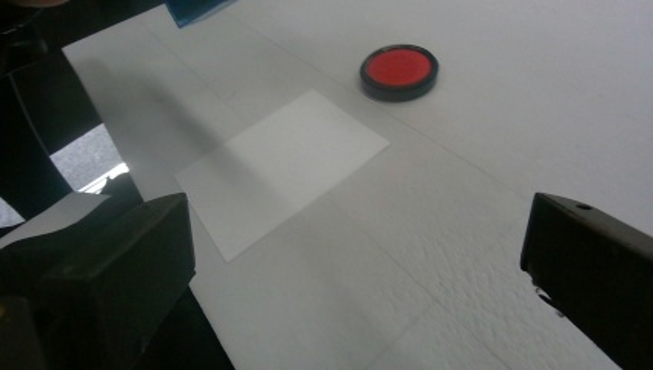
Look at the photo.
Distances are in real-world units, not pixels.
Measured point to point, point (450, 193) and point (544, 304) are 3 inches apart.
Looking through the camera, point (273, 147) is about 11 inches away.
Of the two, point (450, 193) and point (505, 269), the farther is point (450, 193).
